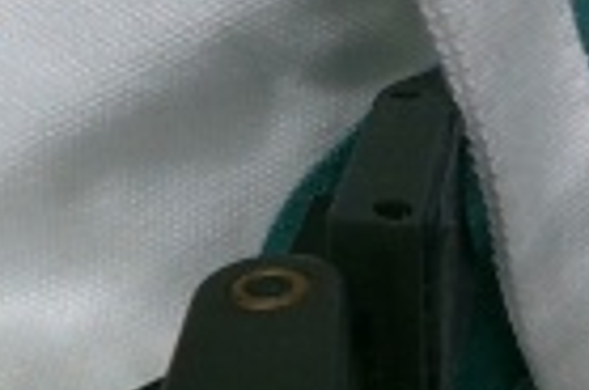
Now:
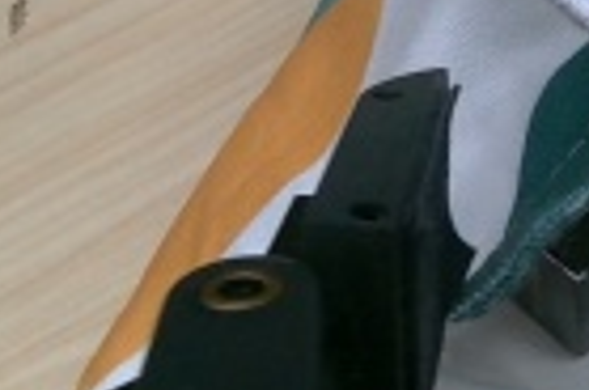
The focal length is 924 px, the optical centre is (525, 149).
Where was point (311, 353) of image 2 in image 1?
on the gripper
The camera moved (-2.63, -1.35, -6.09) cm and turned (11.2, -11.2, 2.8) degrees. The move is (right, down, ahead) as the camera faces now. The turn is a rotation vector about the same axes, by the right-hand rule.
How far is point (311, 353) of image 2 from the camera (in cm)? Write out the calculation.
Same point in image 1: it moves with the camera, so can't triangulate
Estimated depth ≈ 6.7 cm
